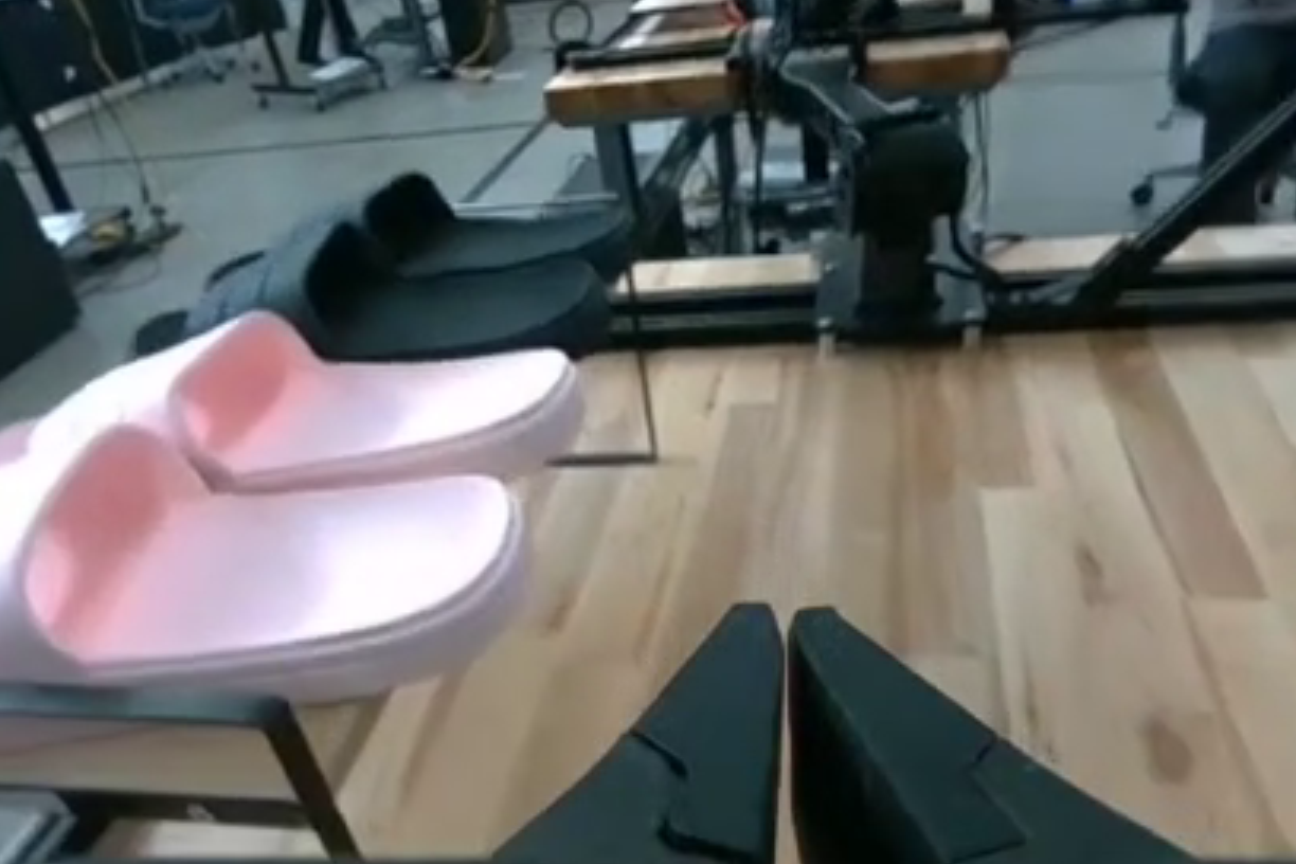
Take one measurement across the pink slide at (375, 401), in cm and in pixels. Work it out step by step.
True size: about 19.7 cm
Edge pixels: (65, 401), (579, 401)
Size in the image = 579 - 65 = 514 px
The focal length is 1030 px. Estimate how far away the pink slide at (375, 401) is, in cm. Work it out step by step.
Distance = focal length * true size / size in the image = 1030 * 19.7 / 514 = 39.5 cm
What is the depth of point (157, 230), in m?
4.100
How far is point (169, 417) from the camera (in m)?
0.365
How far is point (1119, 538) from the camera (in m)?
0.564
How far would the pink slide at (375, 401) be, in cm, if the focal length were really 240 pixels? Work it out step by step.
Distance = focal length * true size / size in the image = 240 * 19.7 / 514 = 9.2 cm
